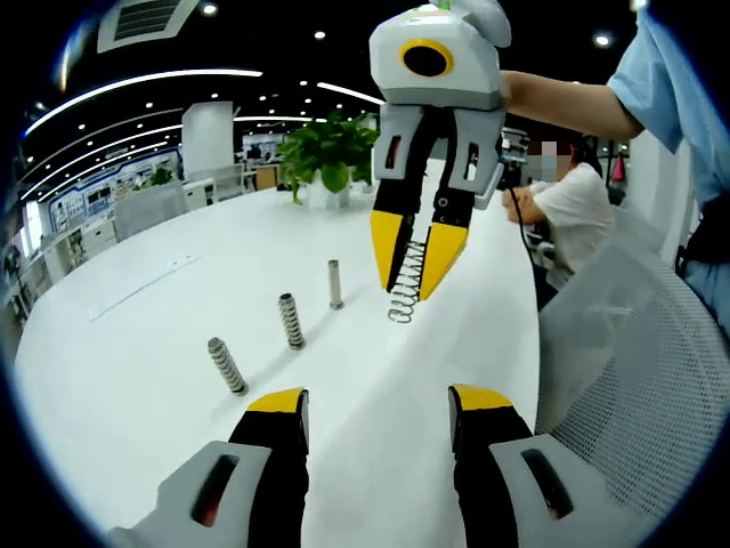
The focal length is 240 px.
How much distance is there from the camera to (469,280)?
14.10 inches

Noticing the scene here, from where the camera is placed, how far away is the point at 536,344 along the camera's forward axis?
231 mm

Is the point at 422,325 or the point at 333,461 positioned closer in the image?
the point at 333,461

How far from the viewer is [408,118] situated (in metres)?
0.137

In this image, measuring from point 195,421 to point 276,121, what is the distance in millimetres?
6736

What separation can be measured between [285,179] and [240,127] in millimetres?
5780

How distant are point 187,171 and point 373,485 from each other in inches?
215.84

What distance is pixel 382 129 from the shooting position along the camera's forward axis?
0.146 metres

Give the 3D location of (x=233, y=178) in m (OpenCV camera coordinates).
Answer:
(-1.787, -1.250, 2.489)

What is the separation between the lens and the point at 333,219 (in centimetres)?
61.5

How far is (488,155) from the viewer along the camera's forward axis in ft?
0.393

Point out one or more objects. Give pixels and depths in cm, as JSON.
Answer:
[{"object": "slim grey metal bare pin", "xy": [337, 284], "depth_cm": 27.4}]

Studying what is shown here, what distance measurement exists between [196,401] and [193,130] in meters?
5.578

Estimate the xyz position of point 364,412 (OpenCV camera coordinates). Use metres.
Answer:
(-0.009, 0.105, 0.170)

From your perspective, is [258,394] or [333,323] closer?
[258,394]

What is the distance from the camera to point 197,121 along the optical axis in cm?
315.5

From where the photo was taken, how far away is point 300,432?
0.233 feet
